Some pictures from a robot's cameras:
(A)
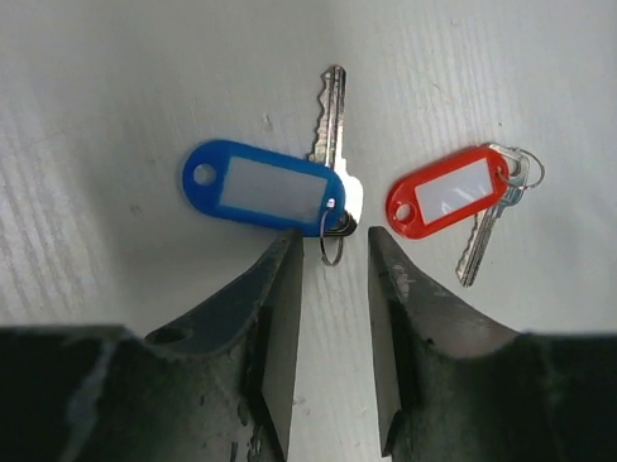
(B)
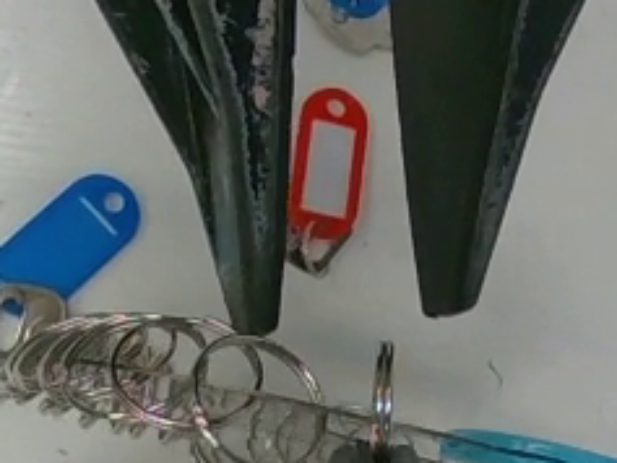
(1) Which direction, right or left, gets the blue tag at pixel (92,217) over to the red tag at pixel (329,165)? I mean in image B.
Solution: right
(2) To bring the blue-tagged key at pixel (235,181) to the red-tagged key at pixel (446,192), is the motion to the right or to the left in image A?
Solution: right
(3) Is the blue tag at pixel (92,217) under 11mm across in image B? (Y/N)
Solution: N
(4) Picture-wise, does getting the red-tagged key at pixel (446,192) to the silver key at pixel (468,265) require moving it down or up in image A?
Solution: down
